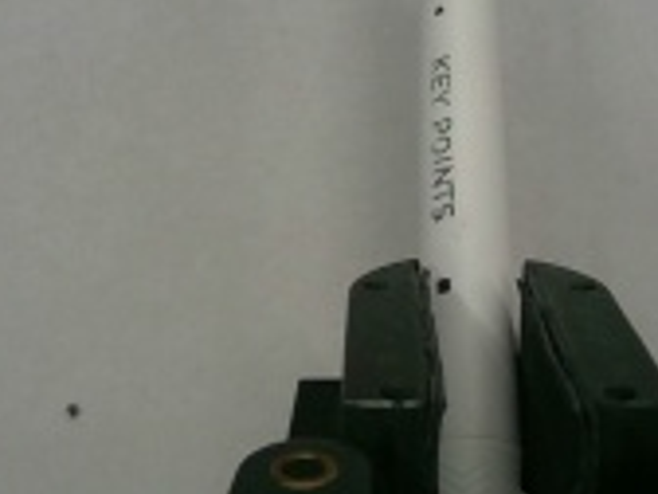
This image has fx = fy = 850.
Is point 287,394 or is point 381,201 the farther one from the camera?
My answer is point 381,201.
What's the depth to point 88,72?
It's 17.8 centimetres away.
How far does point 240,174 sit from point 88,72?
Roughly 4.2 centimetres.
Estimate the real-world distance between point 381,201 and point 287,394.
Best guess: 4.1 centimetres.
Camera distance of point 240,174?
That's 16.0 centimetres.
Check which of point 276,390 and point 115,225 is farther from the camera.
Point 115,225 is further away.
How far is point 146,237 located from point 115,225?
Straight line: 0.6 centimetres.
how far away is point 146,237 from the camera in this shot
I'd say 15.3 centimetres.
